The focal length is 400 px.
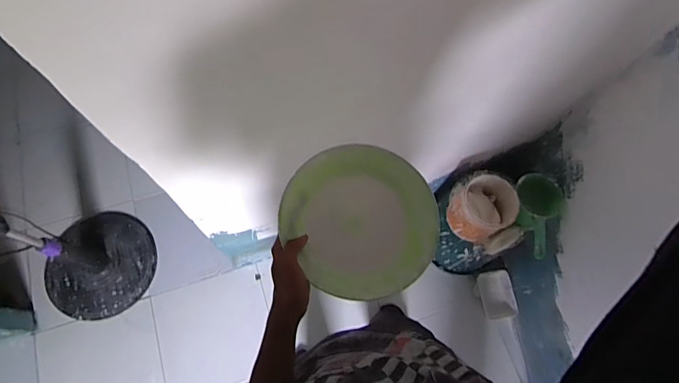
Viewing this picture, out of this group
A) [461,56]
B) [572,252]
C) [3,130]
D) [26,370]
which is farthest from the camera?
[3,130]

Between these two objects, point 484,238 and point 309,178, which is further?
point 484,238

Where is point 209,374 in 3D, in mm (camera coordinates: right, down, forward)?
(-485, 681, 1469)

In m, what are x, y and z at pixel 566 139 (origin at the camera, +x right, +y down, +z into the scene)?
(0.679, -0.155, 1.181)

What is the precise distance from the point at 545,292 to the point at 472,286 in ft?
0.952

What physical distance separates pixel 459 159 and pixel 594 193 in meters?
0.378

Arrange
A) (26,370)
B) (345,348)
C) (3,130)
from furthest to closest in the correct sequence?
(3,130)
(26,370)
(345,348)

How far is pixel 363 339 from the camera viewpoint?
529mm

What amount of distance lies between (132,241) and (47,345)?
44.3 centimetres

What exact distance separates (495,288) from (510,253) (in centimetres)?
16.2

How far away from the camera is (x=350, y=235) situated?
558 millimetres

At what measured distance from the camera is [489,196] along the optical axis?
4.039ft

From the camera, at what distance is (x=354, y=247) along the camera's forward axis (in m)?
0.554

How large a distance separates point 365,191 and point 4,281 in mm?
1364

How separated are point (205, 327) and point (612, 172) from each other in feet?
4.713

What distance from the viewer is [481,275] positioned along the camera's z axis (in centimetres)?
159.6

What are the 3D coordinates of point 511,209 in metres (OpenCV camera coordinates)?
(0.508, 0.053, 1.167)

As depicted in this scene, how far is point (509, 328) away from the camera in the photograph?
1571 millimetres

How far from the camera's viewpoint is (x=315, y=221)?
551 millimetres

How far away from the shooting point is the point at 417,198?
1.830 feet

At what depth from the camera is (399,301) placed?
1.578 metres

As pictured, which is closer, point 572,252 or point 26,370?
point 572,252
